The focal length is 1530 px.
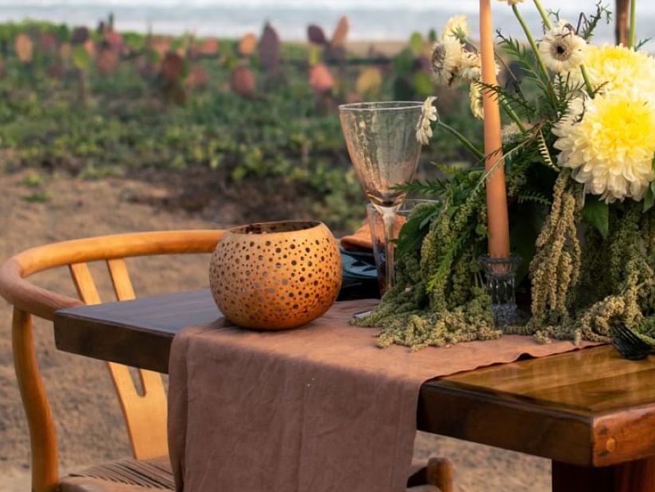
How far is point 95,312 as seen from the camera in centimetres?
220

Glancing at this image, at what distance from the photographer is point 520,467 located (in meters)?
4.19

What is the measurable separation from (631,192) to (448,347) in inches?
11.4

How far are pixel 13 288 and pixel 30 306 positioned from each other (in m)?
0.08

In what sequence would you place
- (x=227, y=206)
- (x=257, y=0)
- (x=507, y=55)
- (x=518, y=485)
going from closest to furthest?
(x=507, y=55)
(x=518, y=485)
(x=227, y=206)
(x=257, y=0)

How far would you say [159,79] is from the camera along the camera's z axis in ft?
30.6

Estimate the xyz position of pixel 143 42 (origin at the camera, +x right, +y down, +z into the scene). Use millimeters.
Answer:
(-1359, -1501, 11284)

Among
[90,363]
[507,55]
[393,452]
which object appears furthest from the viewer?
[90,363]

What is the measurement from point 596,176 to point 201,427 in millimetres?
583

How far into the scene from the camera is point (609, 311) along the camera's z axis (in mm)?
1863

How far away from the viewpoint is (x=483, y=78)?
1.99 meters

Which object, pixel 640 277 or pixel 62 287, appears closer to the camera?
pixel 640 277

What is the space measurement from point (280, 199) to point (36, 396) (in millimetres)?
4323

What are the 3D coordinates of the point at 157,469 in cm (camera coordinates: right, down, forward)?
(-29, 39, 268)

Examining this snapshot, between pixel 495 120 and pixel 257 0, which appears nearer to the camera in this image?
pixel 495 120

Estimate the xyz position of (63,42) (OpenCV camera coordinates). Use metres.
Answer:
(-1.89, -1.45, 10.97)

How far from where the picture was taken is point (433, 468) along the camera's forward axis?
253cm

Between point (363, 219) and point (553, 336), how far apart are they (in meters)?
4.64

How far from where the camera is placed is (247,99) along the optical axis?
9097 millimetres

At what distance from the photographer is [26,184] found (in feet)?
23.8

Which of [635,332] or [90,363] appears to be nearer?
[635,332]

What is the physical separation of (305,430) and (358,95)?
254 inches

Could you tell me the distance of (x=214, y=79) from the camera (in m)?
9.91
